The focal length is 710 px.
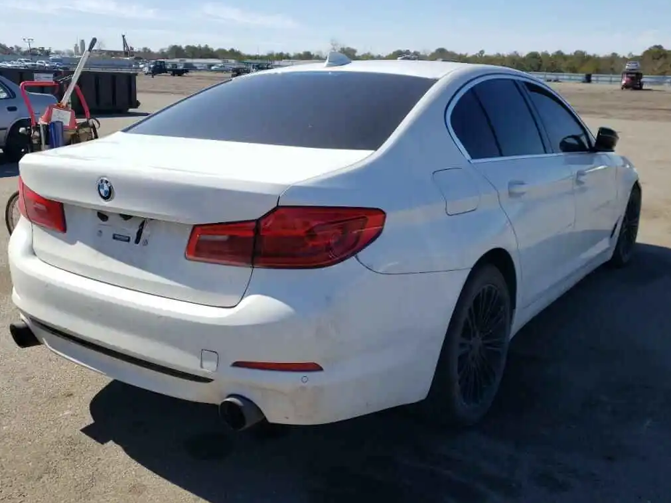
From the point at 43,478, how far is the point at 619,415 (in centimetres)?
270

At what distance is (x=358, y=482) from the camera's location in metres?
2.93

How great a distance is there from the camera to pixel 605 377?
3987mm

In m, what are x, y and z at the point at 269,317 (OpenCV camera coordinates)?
(-0.23, 0.23, 2.43)

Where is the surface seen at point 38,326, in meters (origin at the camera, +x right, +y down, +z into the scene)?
(-1.32, 0.33, 3.12)

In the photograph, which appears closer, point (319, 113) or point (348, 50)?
point (319, 113)

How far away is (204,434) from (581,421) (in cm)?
182

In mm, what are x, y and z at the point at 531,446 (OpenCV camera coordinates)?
(894, 889, 3246)

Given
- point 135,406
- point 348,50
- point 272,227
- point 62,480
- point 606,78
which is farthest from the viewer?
point 606,78

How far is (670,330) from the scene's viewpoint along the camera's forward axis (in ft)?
15.5

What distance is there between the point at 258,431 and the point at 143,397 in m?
0.70

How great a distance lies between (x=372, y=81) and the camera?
3.58 meters

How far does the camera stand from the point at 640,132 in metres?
19.7

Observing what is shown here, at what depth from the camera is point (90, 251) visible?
113 inches

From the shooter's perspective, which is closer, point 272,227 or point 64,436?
point 272,227

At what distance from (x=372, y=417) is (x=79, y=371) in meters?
1.65

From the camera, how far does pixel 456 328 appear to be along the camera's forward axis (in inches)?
120

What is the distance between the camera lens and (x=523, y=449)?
321 centimetres

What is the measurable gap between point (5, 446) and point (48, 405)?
0.39 meters

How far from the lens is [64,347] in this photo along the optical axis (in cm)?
303

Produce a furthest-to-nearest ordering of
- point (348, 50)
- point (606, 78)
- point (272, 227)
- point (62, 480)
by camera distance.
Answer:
point (606, 78) → point (348, 50) → point (62, 480) → point (272, 227)

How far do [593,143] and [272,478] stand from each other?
3.49 meters

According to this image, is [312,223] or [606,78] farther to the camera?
[606,78]
